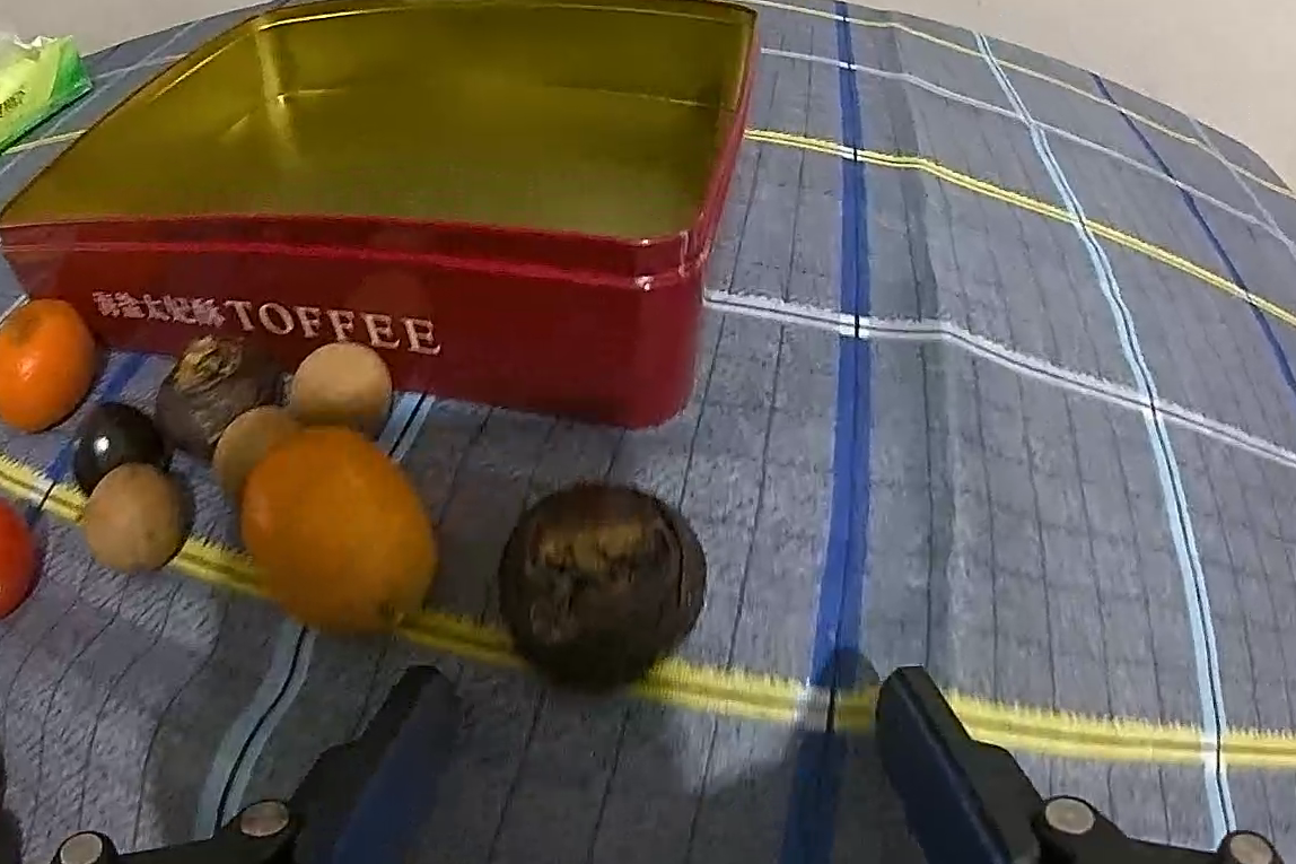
If a vertical line swept across the image from right to left, which would it hit last: the shiny dark round fruit seen at (115, 434) or the large orange seen at (334, 520)? Format: JSON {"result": "the shiny dark round fruit"}
Switching this landscape shot to portrait by rotating it 90 degrees to the right, is the dark wrinkled fruit seen at (604, 572) above or below the shiny dark round fruit seen at (115, 434)? Format: JSON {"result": "below"}
Is the dark wrinkled fruit seen at (604, 572)'s pixel column index in the image higher than the large orange seen at (334, 520)'s? Format: JSON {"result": "yes"}
